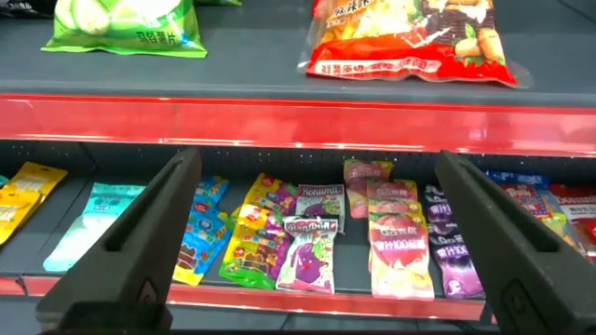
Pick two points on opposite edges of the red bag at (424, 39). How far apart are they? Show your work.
Real size ~ 15.9 cm
Opposite edges: (310, 35), (500, 43)
Size in pixels = sqrt((500 - 310)**2 + (43 - 35)**2) = 190 px
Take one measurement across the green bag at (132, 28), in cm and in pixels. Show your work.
Real size ~ 14.3 cm
Opposite edges: (54, 28), (197, 28)
Size in pixels = 197 - 54 = 143 px
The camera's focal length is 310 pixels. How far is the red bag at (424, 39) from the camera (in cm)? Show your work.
Distance = focal length * real size / size in pixels = 310 * 15.9 / 190 = 25.9 cm
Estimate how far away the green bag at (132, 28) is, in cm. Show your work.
Distance = focal length * real size / size in pixels = 310 * 14.3 / 143 = 31.0 cm
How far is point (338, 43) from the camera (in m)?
0.269
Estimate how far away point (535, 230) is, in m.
0.087
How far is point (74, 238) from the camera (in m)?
0.609
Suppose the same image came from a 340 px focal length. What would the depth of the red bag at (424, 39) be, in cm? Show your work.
Distance = focal length * real size / size in pixels = 340 * 15.9 / 190 = 28.5 cm
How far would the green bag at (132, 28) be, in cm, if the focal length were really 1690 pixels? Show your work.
Distance = focal length * real size / size in pixels = 1690 * 14.3 / 143 = 169.0 cm
